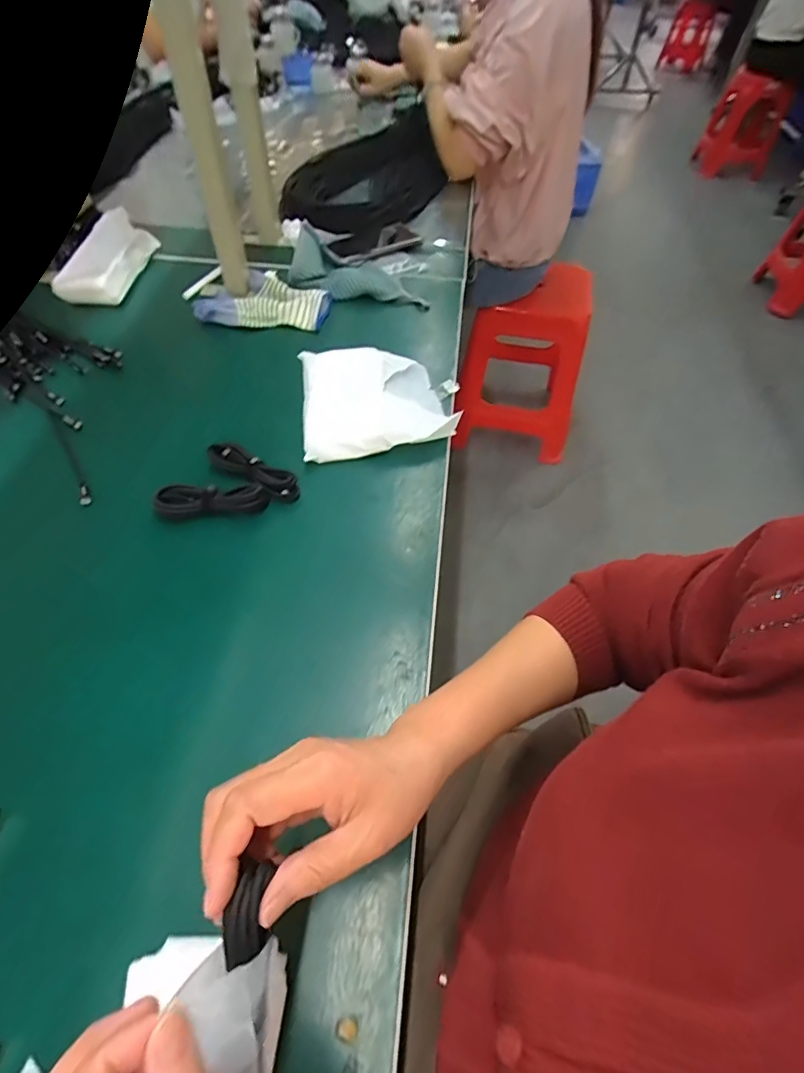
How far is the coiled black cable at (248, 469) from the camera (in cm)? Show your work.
Endpoints: (207, 448), (300, 495)
Real size ~ 10.9 cm
Size in pixels = sqrt((300 - 207)**2 + (495 - 448)**2) = 104 px
Focal length ~ 490 px
Distance = focal length * real size / size in pixels = 490 * 10.9 / 104 = 51.4 cm
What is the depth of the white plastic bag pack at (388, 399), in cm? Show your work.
Endpoints: (302, 412), (460, 412)
Real size ~ 18.7 cm
Size in pixels = 460 - 302 = 158 px
Distance = focal length * real size / size in pixels = 490 * 18.7 / 158 = 58.0 cm
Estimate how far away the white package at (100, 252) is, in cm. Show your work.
Endpoints: (127, 213), (60, 299)
Real size ~ 16.1 cm
Size in pixels = sqrt((127 - 60)**2 + (299 - 213)**2) = 109 px
Distance = focal length * real size / size in pixels = 490 * 16.1 / 109 = 72.4 cm
